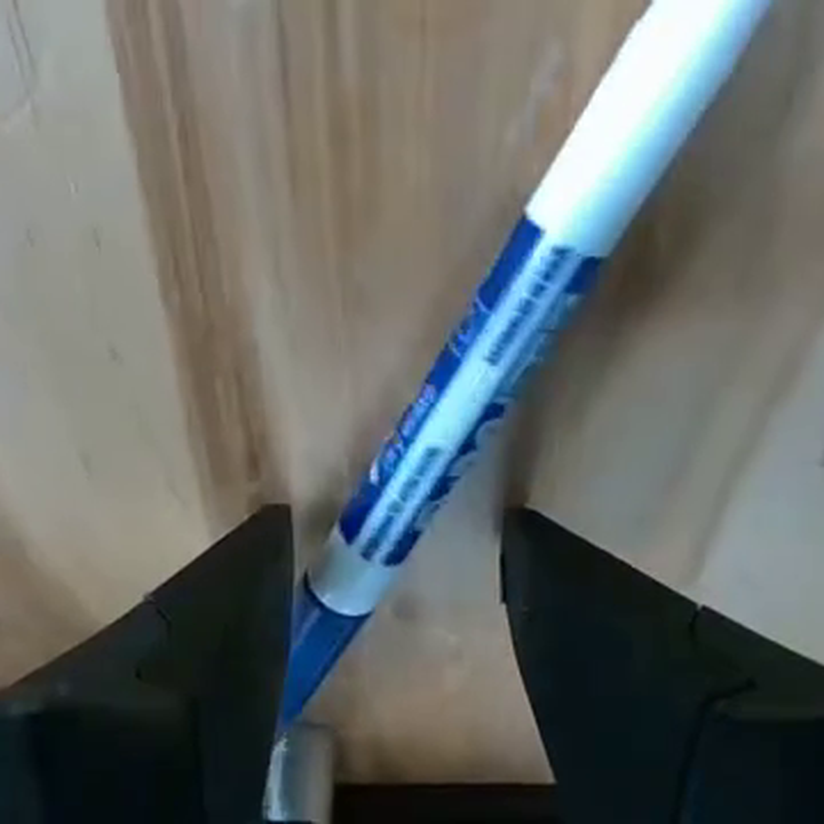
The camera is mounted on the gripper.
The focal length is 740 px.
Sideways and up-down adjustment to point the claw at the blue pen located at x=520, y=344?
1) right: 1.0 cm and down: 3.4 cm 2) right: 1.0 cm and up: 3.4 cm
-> 2
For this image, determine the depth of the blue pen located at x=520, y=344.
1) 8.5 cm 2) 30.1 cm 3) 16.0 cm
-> 1
